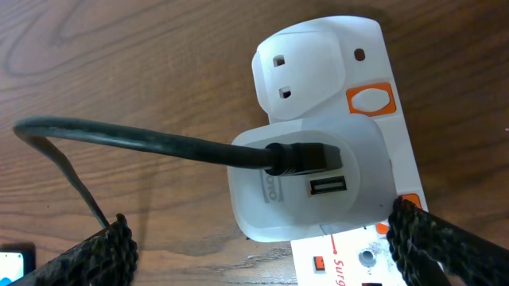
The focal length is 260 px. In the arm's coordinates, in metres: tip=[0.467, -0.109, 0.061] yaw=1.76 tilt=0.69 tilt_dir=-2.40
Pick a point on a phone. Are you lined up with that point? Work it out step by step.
Phone: at (17, 253)
Spot straight below the gripper: (263, 230)
Error right in the image ≈ -0.302 m
Error up in the image ≈ -0.058 m
Image right, in the arm's axes = (cos(yaw), sin(yaw)) = (cos(1.76), sin(1.76)) = (-0.188, 0.982)
Image up, in the arm's axes = (-sin(yaw), cos(yaw)) = (-0.982, -0.188)
Move = error right · image right + error up · image up = -0.302 · (-0.188, 0.982) + (-0.058) · (-0.982, -0.188) = (0.114, -0.286) m
Goal = tip + move = (0.467, -0.109) + (0.114, -0.286) = (0.581, -0.395) m
Distance to move = √(0.114² + (-0.286)²) = 0.308 m
Lined up (within 0.02 m)? 0.308 ≥ 0.02, so no
